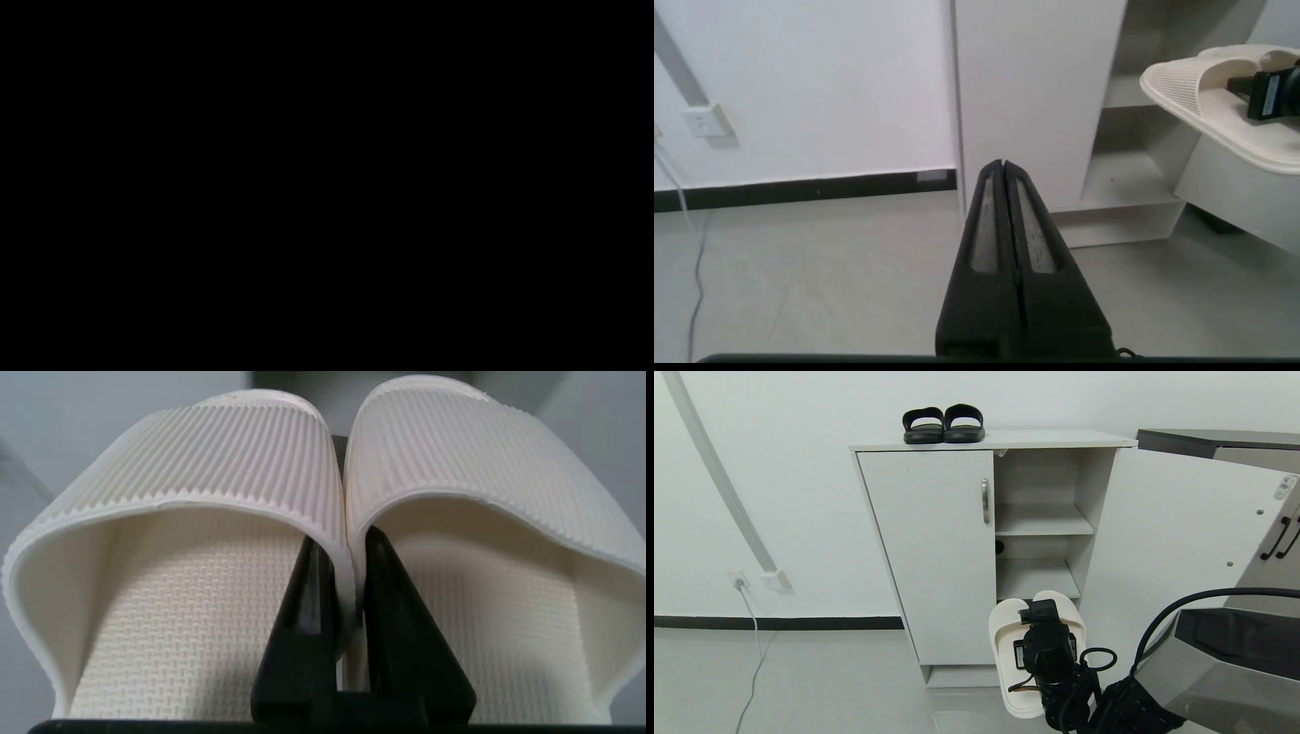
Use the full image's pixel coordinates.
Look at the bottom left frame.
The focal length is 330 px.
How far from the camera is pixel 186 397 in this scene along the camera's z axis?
0.536 feet

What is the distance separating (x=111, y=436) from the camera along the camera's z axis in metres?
0.182

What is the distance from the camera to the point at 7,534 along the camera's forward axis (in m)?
0.256
